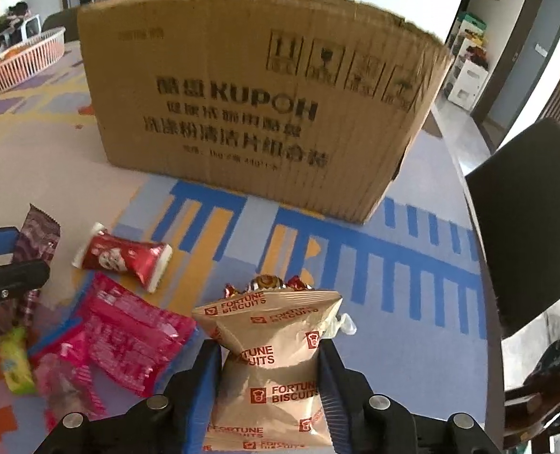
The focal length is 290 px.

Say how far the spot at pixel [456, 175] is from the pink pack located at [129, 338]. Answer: About 0.372 metres
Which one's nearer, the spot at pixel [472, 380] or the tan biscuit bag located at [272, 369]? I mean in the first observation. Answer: The tan biscuit bag located at [272, 369]
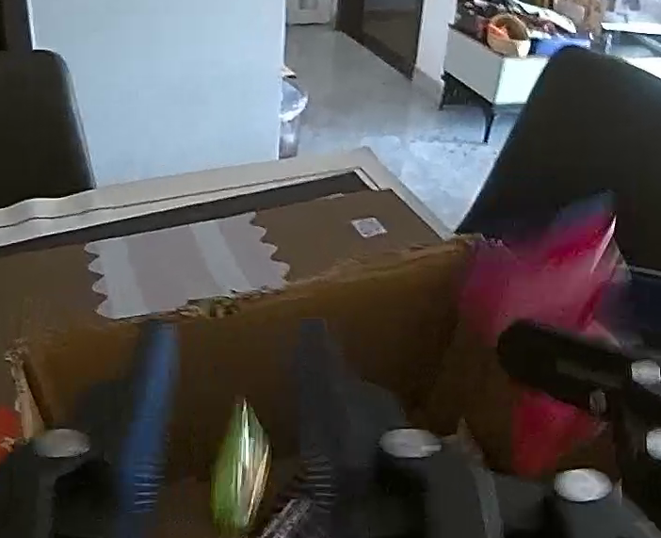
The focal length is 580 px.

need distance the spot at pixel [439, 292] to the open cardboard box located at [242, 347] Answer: About 0.109 metres
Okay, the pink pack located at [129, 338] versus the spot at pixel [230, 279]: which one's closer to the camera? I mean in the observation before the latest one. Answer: The pink pack located at [129, 338]
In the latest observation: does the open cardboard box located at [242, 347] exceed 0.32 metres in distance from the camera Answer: No
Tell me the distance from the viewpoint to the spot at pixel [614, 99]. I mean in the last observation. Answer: About 0.682 metres
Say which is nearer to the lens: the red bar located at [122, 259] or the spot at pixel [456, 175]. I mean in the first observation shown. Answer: The red bar located at [122, 259]
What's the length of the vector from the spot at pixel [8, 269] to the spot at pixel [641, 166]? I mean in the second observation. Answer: About 0.723 metres
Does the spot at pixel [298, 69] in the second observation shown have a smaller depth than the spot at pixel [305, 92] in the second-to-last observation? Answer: No
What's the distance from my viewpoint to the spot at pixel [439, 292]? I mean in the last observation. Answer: About 0.303 metres
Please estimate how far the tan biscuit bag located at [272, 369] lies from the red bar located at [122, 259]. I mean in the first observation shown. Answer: About 0.119 metres
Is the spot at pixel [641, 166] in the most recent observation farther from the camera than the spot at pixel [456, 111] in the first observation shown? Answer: No
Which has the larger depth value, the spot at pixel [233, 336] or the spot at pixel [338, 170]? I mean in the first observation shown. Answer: The spot at pixel [338, 170]
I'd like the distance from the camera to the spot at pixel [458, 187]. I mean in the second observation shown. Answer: About 2.095 metres
